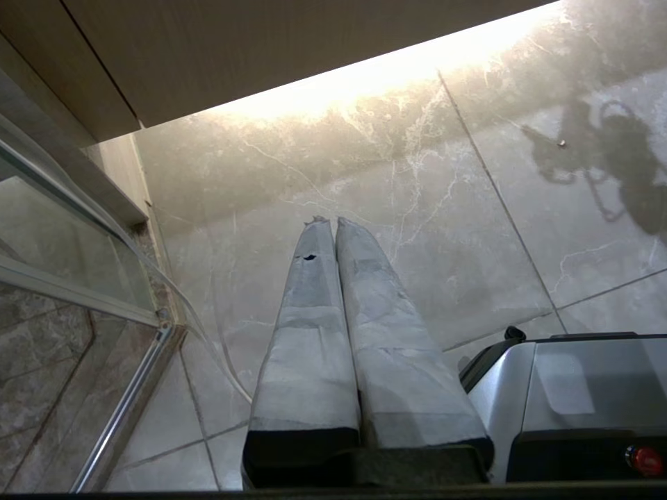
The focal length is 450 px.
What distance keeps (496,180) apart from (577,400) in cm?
42.8

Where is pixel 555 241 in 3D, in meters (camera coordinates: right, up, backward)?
(0.369, 0.013, -0.782)

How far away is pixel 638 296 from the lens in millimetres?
767

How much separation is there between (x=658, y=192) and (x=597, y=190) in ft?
0.340

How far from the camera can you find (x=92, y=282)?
0.435m

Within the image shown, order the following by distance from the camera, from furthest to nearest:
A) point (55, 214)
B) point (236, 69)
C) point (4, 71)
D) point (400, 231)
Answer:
point (400, 231) → point (236, 69) → point (55, 214) → point (4, 71)

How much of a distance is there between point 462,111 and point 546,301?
1.185ft

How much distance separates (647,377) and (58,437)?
2.451ft

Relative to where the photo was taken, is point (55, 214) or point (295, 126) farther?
point (295, 126)

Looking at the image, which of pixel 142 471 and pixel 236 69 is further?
pixel 142 471

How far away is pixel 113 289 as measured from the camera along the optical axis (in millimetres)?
495

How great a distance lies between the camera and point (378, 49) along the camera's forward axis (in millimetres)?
571

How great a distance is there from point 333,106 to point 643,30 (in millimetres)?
610

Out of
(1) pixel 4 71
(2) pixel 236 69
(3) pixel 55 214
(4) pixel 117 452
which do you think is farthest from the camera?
(4) pixel 117 452

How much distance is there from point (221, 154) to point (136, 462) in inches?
20.34

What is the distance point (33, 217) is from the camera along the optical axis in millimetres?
371

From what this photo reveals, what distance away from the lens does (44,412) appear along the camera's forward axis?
0.612 meters

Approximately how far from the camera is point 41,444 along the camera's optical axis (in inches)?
23.71

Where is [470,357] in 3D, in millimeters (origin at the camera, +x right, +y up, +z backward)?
(209, -167, -706)

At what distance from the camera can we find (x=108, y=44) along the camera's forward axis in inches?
16.06

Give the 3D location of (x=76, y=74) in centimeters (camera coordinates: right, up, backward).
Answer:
(-25.8, 17.5, -42.4)

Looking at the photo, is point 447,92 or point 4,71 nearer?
point 4,71

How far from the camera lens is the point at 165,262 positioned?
70.4 cm
